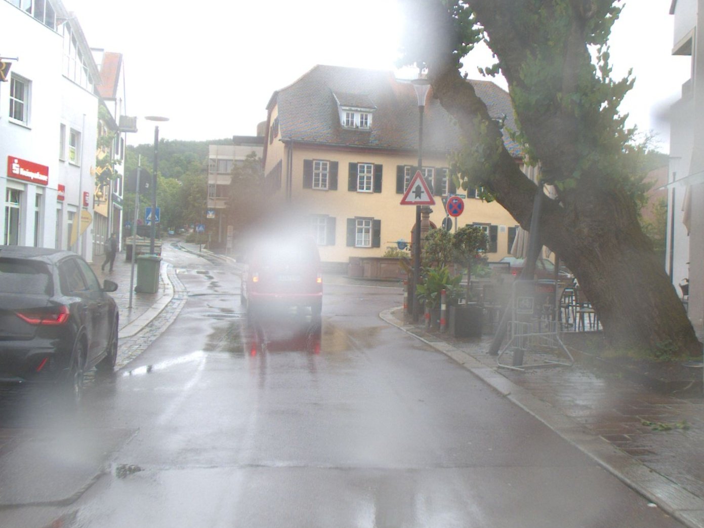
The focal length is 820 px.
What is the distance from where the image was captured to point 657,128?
185 ft

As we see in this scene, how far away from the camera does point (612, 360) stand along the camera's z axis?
35.9 ft

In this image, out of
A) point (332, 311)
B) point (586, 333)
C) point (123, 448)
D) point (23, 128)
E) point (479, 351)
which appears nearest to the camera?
point (123, 448)

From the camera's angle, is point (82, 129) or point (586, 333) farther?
point (82, 129)

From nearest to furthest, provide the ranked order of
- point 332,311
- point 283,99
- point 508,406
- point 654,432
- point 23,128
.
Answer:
point 654,432, point 508,406, point 332,311, point 23,128, point 283,99

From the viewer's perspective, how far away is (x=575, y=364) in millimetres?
11066

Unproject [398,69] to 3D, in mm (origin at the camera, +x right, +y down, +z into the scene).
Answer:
(776, -3100, 13587)

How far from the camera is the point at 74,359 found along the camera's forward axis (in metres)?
7.43

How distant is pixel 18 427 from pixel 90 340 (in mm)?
917

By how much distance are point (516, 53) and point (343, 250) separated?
3704 cm

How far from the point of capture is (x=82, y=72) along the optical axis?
41172mm

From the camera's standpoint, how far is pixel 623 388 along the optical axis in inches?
364

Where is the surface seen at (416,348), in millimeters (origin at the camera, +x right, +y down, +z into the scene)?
(1032, 1284, 13051)

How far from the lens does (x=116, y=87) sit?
227ft

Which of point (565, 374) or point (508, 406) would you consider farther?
point (565, 374)

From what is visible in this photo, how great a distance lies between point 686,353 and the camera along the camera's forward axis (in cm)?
1042

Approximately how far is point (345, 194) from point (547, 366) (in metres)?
37.0

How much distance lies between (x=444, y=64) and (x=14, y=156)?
65.9 ft

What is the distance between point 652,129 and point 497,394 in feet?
171

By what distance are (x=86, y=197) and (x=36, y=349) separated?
119 feet

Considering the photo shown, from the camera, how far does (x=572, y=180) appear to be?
1038cm

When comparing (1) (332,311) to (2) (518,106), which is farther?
(1) (332,311)

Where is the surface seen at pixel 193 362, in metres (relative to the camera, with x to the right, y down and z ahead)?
(-2.14, 1.26, 11.08)
